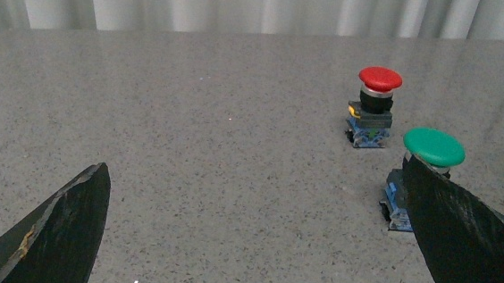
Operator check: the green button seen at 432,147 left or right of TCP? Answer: For the green button seen at 432,147, it's right.
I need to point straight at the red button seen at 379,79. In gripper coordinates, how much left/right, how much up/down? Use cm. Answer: Go 14.0 cm right and 8.0 cm down.
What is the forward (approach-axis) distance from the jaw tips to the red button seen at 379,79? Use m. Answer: Close to 0.213 m.
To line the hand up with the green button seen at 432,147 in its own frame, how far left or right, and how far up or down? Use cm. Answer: Shift 13.8 cm right and 8.2 cm down.
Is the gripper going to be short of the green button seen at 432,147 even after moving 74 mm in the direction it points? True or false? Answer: True.
